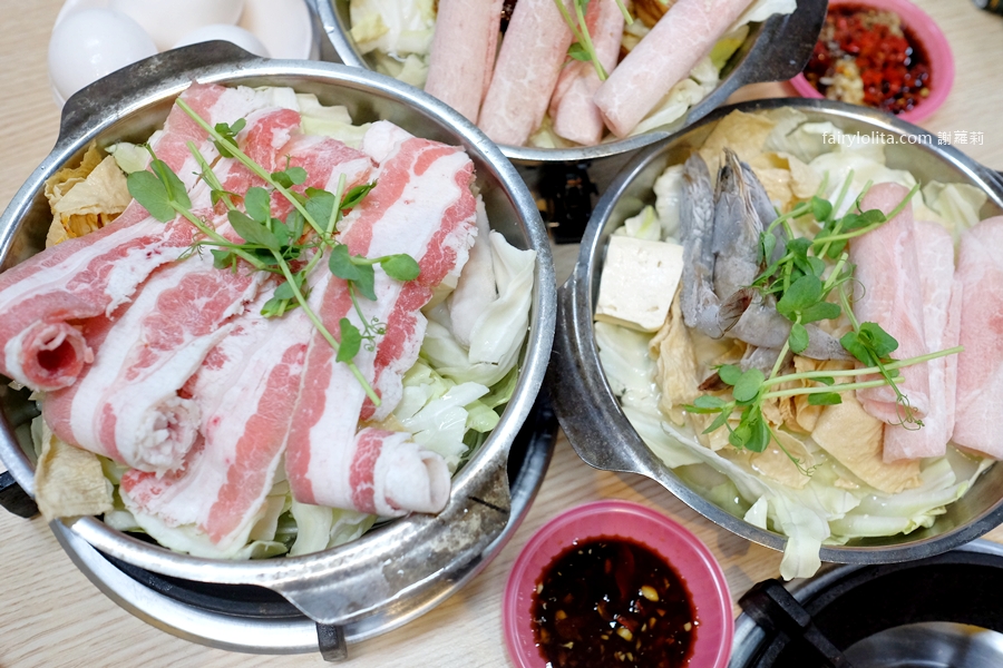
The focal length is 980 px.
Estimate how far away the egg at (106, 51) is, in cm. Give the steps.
Edges: (52, 86), (147, 33)
Real size ≈ 4.8 cm
Size in the image = √((147 − 52)² + (86 − 33)²) = 109 px
Depth = focal length × real size / size in the image = 980 × 4.8 / 109 = 43.2 cm
